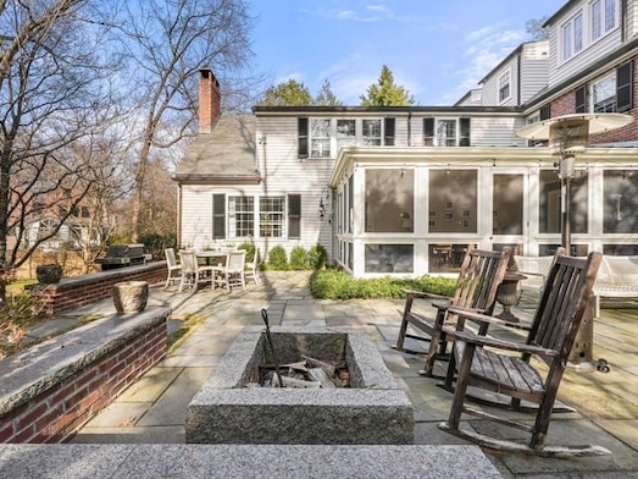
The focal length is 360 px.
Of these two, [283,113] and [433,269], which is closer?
[433,269]

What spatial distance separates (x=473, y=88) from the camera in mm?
20453

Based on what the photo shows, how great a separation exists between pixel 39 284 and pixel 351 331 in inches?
222

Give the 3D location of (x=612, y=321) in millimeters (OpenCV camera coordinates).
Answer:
(4313, 1207, 5387)

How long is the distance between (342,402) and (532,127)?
3931 mm

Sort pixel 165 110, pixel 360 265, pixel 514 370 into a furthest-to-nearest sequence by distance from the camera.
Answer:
pixel 165 110 > pixel 360 265 > pixel 514 370

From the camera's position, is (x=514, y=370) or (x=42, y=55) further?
(x=42, y=55)

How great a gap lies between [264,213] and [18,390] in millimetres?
11226

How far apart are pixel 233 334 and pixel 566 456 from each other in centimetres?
360

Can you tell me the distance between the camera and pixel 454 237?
7.87m

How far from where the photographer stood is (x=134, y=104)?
28.7 ft

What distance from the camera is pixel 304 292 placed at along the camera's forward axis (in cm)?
795

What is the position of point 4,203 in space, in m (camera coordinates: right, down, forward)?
(-4.61, -0.53, 5.16)

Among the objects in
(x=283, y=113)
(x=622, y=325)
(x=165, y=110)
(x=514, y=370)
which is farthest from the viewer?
(x=165, y=110)

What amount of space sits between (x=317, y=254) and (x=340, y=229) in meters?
2.00

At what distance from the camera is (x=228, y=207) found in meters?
12.8

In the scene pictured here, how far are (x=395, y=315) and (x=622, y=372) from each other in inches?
109

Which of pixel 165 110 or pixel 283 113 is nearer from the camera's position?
pixel 283 113

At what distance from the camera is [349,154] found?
785cm

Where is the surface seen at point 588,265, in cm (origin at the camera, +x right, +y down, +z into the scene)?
(160, 16, 218)

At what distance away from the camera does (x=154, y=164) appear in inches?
696

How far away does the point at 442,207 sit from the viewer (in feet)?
26.1

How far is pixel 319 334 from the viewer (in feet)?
9.46
